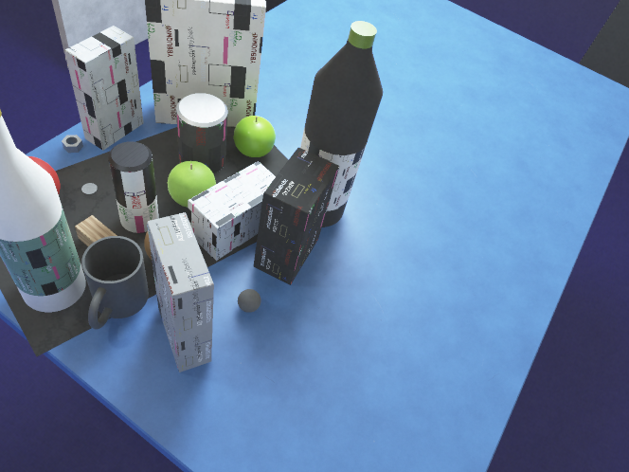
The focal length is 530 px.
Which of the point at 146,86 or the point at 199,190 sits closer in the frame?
the point at 199,190

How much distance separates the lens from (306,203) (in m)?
0.624

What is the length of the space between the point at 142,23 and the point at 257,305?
1.883 meters

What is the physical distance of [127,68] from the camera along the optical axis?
2.556ft

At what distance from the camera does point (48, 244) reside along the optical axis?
0.564 m

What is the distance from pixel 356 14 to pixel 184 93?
55.2 centimetres

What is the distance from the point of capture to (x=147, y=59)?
216.5cm

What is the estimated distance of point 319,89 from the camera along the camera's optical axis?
2.088 ft

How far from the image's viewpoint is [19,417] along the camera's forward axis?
4.162ft

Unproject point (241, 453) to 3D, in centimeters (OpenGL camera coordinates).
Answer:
(-8.3, -24.6, -59.5)

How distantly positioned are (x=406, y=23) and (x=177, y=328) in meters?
0.967

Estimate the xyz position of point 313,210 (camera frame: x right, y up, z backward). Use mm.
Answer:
(-2, 30, -635)

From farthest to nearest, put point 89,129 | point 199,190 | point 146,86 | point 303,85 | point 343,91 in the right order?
point 303,85 → point 146,86 → point 89,129 → point 199,190 → point 343,91

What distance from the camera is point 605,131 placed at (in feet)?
3.597

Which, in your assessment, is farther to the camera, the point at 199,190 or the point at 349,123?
the point at 199,190

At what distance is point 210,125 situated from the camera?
2.470 ft

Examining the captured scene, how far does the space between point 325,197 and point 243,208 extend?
11.5 centimetres
